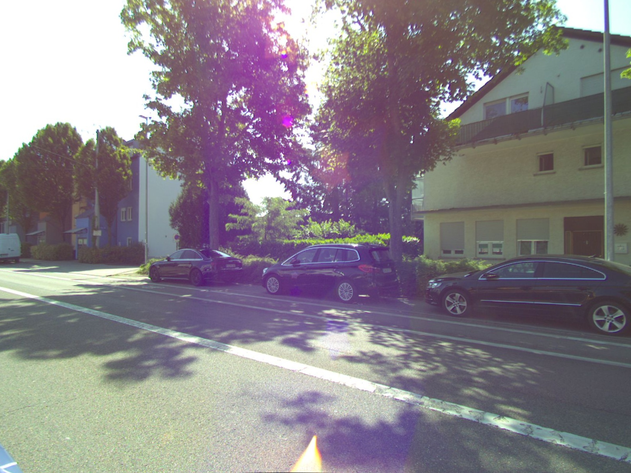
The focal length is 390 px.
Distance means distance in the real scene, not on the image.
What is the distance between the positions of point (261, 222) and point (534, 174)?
13.8 meters

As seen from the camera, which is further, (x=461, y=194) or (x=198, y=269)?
(x=461, y=194)

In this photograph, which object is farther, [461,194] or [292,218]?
[292,218]

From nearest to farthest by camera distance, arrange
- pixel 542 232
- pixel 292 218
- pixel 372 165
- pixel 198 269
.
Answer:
pixel 372 165, pixel 198 269, pixel 542 232, pixel 292 218

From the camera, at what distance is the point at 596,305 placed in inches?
308

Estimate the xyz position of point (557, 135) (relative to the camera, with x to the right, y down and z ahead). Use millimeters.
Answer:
(9654, -3954, 16440)

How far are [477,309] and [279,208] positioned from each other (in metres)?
14.1

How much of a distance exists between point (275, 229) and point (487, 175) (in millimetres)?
10834

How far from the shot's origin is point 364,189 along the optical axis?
3609 centimetres

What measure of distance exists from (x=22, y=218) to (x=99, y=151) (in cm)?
2400

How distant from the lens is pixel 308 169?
3666cm

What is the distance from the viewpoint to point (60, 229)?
4218 cm

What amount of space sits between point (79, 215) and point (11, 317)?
131 ft

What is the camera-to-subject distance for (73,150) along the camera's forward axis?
123 feet

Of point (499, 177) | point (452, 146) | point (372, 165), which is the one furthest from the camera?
point (499, 177)

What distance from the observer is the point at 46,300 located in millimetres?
9692

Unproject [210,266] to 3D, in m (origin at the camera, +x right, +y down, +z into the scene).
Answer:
(-4.00, 1.10, 14.67)

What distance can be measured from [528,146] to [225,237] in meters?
17.1

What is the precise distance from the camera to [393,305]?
1067 centimetres

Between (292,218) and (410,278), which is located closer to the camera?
(410,278)

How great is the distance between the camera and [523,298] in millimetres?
8325

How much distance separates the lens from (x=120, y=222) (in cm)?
3566

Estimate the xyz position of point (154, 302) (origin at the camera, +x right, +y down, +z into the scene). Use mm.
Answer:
(-4177, 1665, 9893)
